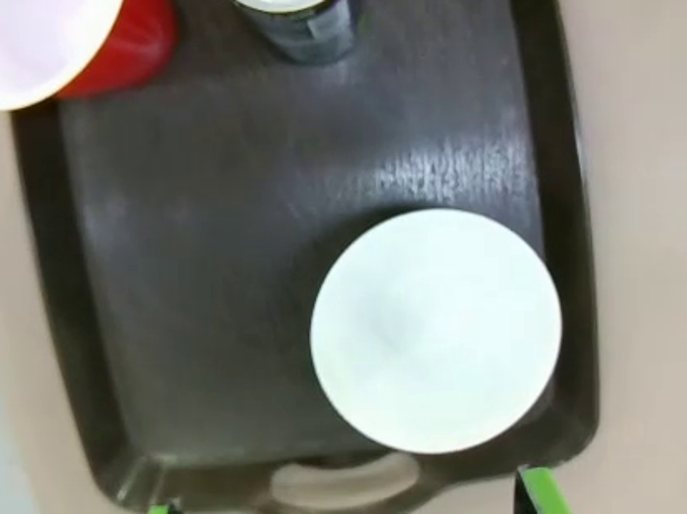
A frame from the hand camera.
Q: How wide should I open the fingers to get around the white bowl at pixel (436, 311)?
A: 0.109 metres
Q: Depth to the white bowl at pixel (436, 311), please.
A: 0.260 metres
